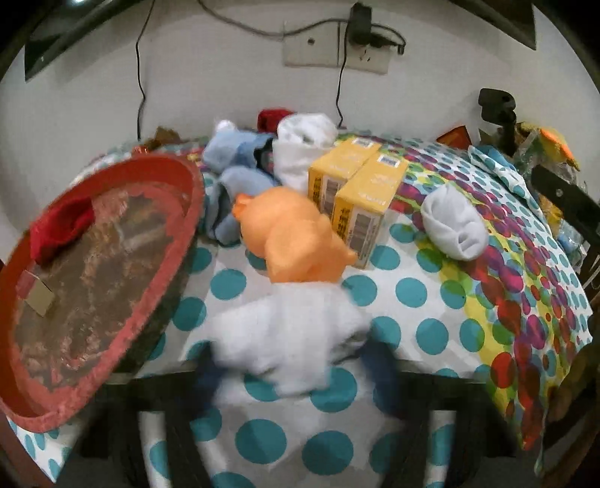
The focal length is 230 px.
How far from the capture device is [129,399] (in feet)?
0.17

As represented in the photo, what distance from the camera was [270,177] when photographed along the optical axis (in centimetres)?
18.2

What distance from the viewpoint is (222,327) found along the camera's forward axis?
88 mm

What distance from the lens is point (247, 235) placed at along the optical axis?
13.0cm

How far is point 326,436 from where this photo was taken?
0.09 m

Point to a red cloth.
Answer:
[60, 225]

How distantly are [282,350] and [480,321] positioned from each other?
141 millimetres

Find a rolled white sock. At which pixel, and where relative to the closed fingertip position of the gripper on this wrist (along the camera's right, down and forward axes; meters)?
[454,225], offset (0.111, -0.058, 0.003)

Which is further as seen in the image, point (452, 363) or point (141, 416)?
point (452, 363)

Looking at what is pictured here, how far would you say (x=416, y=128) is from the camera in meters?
0.34

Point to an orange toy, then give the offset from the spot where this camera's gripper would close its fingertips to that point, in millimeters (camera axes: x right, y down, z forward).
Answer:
[296,240], offset (1, -44, -22)

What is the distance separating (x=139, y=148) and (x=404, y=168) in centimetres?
40.6

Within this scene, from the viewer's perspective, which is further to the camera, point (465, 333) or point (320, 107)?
point (320, 107)

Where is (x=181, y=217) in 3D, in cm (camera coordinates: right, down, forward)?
(-10.5, -3.9, 19.2)

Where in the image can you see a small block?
(38,297)

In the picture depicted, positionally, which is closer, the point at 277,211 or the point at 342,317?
the point at 342,317

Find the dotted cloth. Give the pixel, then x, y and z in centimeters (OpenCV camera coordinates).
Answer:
(413, 293), at (7.9, 2.3, 14.0)

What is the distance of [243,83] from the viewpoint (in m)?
0.29

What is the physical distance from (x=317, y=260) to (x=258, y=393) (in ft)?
0.24

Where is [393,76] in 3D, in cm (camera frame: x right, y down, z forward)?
(16.5, -31.0, 27.1)

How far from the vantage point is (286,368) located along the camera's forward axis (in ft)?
0.27

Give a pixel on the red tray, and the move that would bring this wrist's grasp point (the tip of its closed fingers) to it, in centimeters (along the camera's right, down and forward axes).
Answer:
(180, 233), offset (-6.8, -5.0, -0.7)

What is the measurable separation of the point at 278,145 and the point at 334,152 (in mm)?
45
